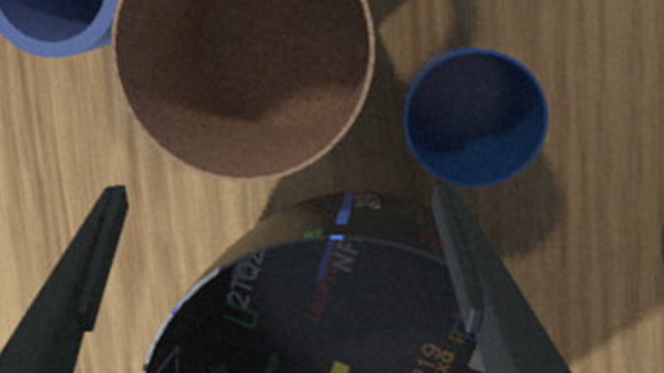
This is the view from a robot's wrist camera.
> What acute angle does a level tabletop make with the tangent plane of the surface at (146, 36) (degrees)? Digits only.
88
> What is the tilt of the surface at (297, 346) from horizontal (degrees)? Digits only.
0
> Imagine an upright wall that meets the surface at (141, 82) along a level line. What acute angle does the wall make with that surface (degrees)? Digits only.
2
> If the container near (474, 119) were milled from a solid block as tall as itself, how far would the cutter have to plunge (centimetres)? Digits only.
4.3
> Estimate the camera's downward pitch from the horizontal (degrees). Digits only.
75
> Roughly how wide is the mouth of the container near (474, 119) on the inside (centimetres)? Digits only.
4.0
